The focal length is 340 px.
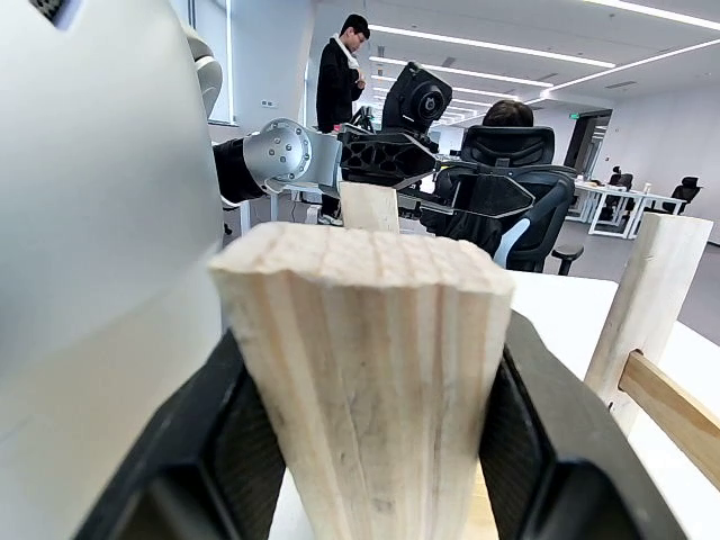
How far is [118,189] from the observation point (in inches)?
5.26

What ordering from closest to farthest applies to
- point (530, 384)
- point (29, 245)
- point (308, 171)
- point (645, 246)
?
point (530, 384), point (29, 245), point (645, 246), point (308, 171)

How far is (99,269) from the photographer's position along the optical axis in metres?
0.13

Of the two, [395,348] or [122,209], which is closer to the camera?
[395,348]

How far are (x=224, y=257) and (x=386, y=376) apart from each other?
0.117ft

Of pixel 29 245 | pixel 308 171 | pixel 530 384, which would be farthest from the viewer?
pixel 308 171

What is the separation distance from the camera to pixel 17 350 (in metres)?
0.10

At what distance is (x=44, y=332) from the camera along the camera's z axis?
11.4 cm

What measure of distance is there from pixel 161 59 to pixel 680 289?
32.0cm

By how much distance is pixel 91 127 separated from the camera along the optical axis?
0.12 metres

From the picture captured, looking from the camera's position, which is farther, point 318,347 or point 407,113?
point 407,113

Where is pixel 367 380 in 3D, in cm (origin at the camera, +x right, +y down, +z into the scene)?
(-0.1, 1.8, 6.4)

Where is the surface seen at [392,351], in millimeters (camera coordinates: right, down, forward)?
(3, 12, 61)

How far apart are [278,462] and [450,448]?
3.8cm

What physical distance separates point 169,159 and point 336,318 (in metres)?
0.15

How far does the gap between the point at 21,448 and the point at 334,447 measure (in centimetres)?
11.5

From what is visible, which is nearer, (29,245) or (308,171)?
(29,245)

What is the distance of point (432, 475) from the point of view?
0.241ft

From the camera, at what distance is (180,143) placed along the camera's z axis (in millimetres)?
164

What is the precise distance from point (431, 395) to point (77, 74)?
15.3 centimetres

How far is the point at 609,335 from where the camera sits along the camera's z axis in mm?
233

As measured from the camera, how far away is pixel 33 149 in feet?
0.34

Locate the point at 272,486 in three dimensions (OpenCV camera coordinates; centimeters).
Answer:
(-2.2, 4.3, 7.4)
